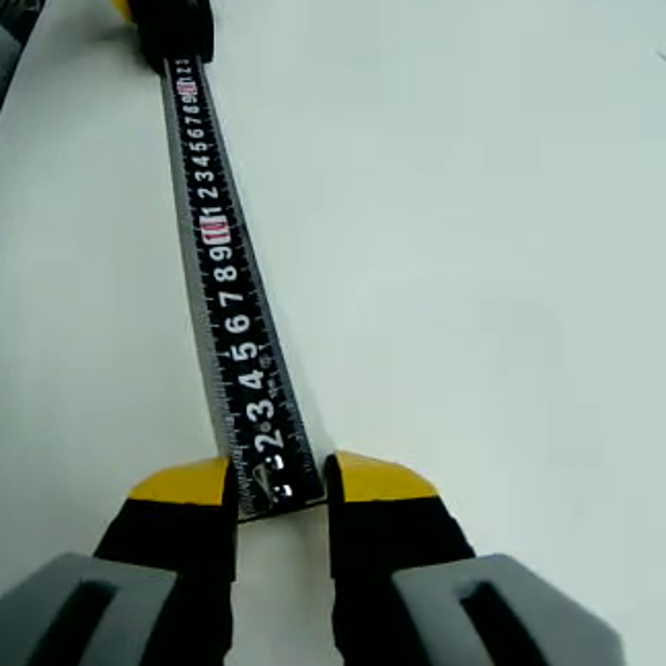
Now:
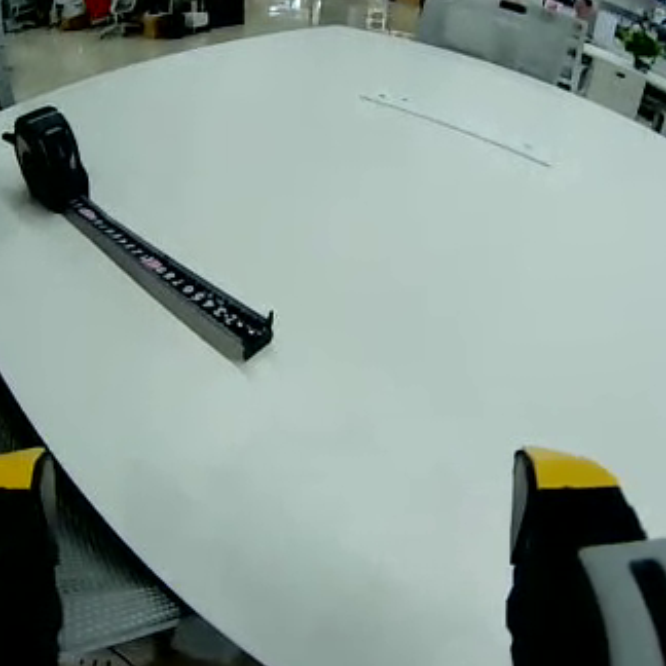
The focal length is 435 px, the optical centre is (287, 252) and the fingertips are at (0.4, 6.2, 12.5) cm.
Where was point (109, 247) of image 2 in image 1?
[177, 160]
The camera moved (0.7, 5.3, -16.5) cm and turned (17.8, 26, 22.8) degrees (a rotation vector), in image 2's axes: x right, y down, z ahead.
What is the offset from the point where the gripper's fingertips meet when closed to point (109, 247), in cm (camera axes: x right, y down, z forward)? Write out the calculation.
In image 1: (177, 160)
Lens distortion: small
Corrected for the turn = (177, 160) rotated by (-17.8, -26, -22.8) degrees = (-84, 400)
Parallax in x = -84 - 109 = -193 px
Pixels from centre = -84 - 287 = -371 px
Depth = (focal length * move right - pixels from centre * move ahead) / parallax = (435 * 0.7 - (-371) * (-16.5)) / (-193) = (304.5 - 6121.5) / (-193) = -5817 / (-193) = 30.1 cm
Right of the camera ≈ -13.1 cm
Down from the camera ≈ -0.4 cm
From the fingertips = (right, down, depth) - fingertips = (-13.1, -0.4, 30.1) - (0.4, 6.2, 12.5) = (-13.5, -6.6, 17.6) cm
Between the fingers? no
